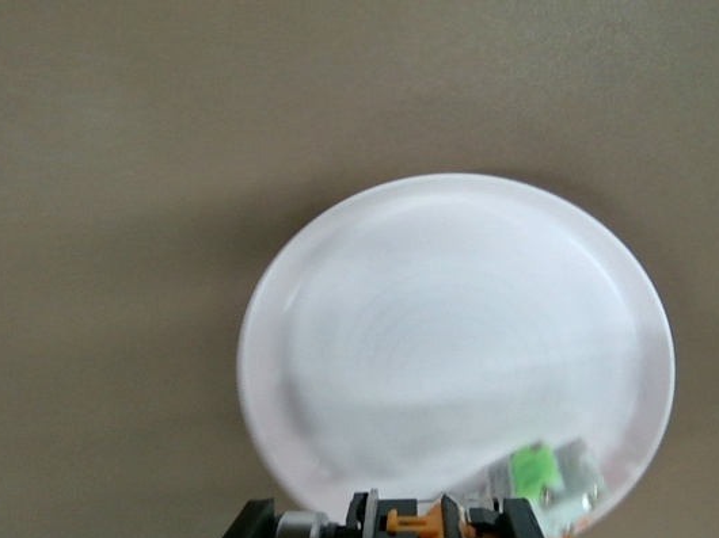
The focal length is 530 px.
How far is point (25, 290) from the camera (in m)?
0.245
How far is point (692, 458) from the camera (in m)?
0.251
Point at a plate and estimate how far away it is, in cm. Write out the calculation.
Pixel: (453, 325)
Edge pixels: (240, 339), (673, 359)
Size in pixels = sqrt((673 - 240)^2 + (359 - 339)^2) = 433 px
Physical size ≈ 18.1 cm
Depth = focal length * physical size / size in pixels = 530 * 18.1 / 433 = 22.2 cm
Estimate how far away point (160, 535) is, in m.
0.293
